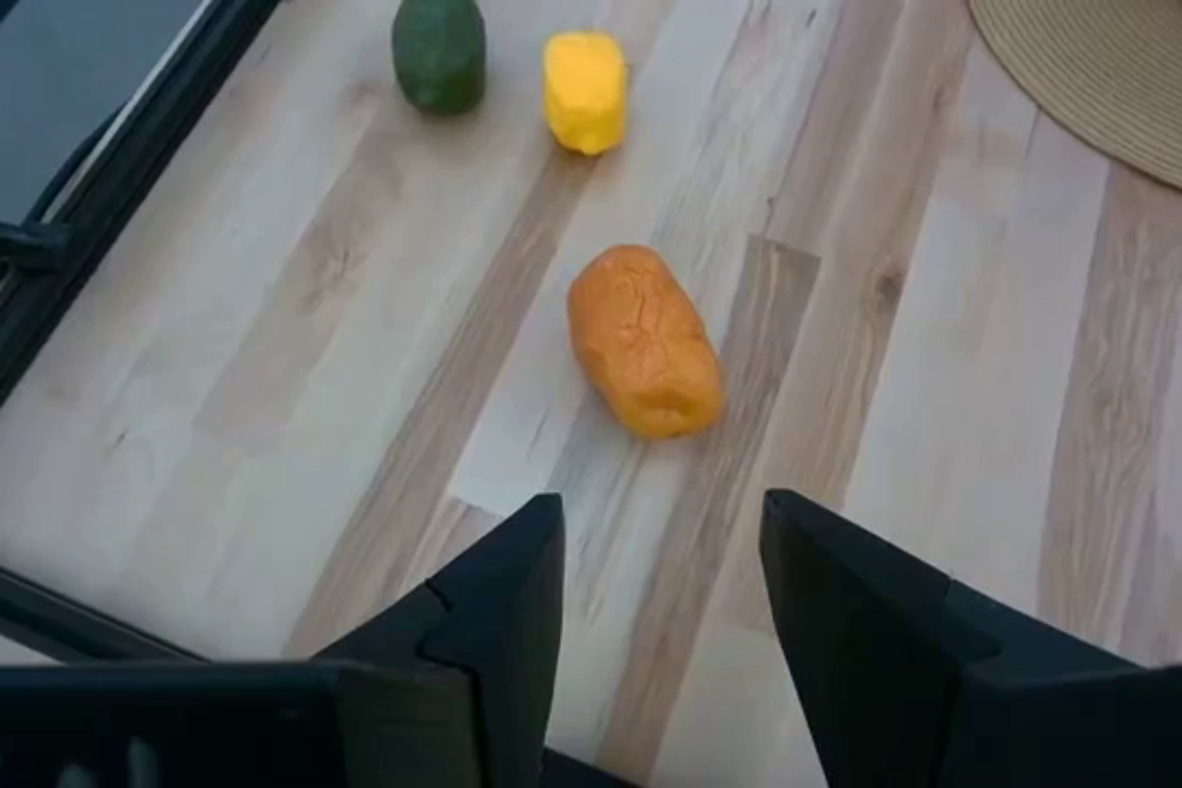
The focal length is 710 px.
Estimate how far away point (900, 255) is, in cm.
37.1
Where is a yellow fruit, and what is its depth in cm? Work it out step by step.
Location: (585, 66)
Edges: (546, 94), (624, 94)
Size in pixels = 624 - 546 = 78 px
Actual size ≈ 4.0 cm
Depth = focal length · actual size / size in pixels = 710 · 4.0 / 78 = 36.4 cm
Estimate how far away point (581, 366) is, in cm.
32.3
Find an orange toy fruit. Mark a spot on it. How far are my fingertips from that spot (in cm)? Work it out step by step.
Where the fingertips would meet: at (661, 525), depth ≈ 11.0 cm
Orange toy fruit: at (644, 353), depth ≈ 30.1 cm
Forward = object depth - fingertip depth = 30.1 - 11.0 = 19.1 cm
Right of the fingertips ≈ 1.1 cm
Down from the fingertips ≈ -3.9 cm
Distance = √(forward² + right² + down²) = √(19.1² + 1.1² + (-3.9)²) = 19.5 cm
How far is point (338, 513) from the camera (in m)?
0.335
